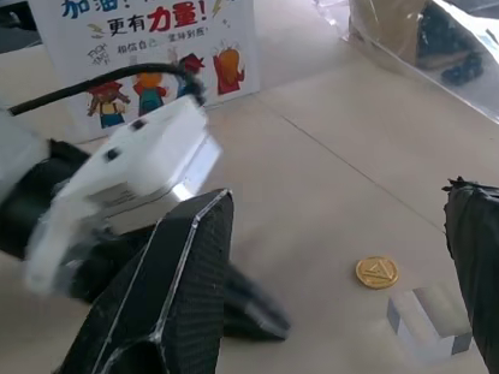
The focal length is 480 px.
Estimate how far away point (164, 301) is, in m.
0.063
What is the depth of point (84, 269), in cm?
18.8
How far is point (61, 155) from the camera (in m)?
0.219
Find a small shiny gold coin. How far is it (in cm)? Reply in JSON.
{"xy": [376, 271], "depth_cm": 25.9}
